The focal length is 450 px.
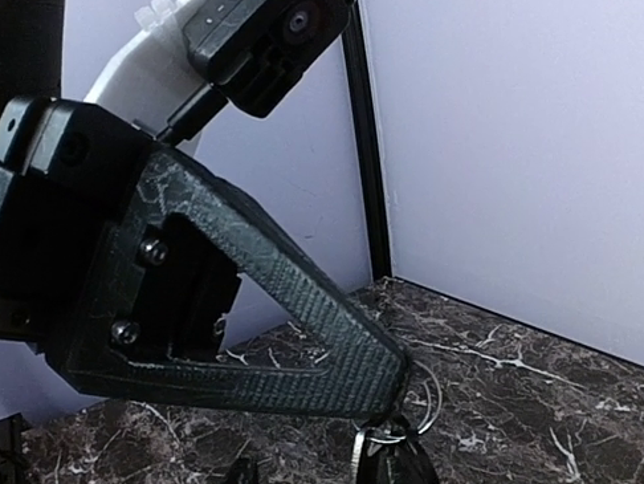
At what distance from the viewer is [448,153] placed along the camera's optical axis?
71.3 cm

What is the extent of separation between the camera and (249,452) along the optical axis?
47.6 cm

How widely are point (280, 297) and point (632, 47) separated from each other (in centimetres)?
55.2

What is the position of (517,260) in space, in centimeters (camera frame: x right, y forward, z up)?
(30.2, 65.8, -2.8)

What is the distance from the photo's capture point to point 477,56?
0.61 metres

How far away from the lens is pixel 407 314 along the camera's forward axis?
0.73m

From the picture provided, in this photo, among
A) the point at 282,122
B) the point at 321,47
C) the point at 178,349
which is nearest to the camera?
the point at 178,349

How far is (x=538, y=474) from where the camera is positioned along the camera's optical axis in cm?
37.8

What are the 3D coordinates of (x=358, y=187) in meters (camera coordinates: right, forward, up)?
(0.071, 0.882, 0.106)

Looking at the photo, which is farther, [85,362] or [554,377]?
[554,377]

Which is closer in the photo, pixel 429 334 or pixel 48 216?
pixel 48 216

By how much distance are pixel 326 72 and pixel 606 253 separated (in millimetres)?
559

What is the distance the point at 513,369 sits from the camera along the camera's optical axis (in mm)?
545

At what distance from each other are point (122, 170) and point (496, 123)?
0.62 metres

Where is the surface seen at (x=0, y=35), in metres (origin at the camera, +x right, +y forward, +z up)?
(-0.105, 0.113, 0.068)

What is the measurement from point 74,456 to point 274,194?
518 millimetres

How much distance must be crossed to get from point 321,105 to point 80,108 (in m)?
0.74

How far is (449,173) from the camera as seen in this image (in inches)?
28.53

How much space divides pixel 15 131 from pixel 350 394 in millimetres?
94

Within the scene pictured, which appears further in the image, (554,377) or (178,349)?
(554,377)

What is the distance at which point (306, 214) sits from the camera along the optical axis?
818 mm

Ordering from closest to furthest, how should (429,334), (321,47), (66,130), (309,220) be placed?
1. (66,130)
2. (321,47)
3. (429,334)
4. (309,220)

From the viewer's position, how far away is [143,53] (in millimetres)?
119
